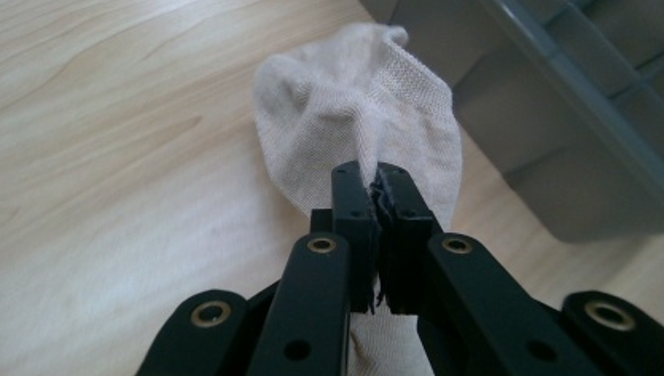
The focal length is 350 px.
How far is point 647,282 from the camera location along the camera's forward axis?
20.7cm

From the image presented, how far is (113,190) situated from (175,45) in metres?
0.089

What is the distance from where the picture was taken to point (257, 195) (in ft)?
0.589

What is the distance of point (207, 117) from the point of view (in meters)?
0.187

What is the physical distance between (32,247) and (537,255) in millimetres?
257

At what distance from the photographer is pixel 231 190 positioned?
0.583ft

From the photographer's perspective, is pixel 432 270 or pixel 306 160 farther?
pixel 306 160

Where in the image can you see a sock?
(370, 115)

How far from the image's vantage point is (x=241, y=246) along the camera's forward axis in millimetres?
171

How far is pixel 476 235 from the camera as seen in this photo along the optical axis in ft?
0.641

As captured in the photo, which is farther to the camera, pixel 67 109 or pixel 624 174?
pixel 67 109

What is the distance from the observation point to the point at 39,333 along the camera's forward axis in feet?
0.477

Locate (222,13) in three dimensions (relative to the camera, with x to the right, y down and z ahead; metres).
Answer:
(-0.067, -0.106, 0.208)

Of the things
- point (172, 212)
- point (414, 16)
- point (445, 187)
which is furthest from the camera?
point (414, 16)

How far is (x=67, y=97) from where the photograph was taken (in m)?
0.177

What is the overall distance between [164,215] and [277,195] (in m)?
0.056

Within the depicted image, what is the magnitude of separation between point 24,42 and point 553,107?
26.7 centimetres

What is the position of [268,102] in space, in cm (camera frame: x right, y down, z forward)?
(-3.1, -4.1, 16.7)
